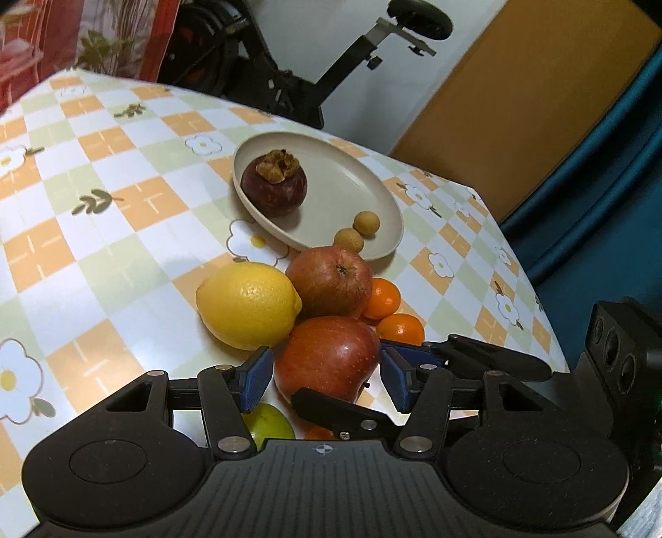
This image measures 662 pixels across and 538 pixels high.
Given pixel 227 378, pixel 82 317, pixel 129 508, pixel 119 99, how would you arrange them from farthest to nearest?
pixel 119 99, pixel 82 317, pixel 227 378, pixel 129 508

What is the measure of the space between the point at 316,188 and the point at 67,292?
0.812 feet

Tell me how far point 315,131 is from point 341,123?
2.612 ft

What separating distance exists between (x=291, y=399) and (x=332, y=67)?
0.904 meters

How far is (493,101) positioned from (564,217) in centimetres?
28.9

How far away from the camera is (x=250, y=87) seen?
88.5cm

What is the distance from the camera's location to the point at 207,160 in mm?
269

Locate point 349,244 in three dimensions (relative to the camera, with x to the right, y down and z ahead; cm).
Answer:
(1.8, -2.8, 25.9)

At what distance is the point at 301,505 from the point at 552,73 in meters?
0.684

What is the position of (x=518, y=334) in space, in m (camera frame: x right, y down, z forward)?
(0.252, 0.073, 0.347)

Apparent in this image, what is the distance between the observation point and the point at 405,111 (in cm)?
99.7

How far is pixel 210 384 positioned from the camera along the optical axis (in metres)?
0.087

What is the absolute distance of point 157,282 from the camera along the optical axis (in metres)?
0.180

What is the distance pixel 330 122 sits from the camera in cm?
111.4

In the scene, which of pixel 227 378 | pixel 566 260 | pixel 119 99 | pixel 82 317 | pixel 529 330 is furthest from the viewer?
pixel 566 260

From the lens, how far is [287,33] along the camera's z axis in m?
0.921

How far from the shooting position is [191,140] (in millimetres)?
277

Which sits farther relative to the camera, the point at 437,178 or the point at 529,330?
the point at 437,178

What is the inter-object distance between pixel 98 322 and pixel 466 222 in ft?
1.615

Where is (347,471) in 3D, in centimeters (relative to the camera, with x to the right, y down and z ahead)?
(0.4, 3.8, 5.2)

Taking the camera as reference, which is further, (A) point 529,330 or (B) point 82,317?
(A) point 529,330

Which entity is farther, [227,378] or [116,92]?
[116,92]

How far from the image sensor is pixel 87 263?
0.524 ft
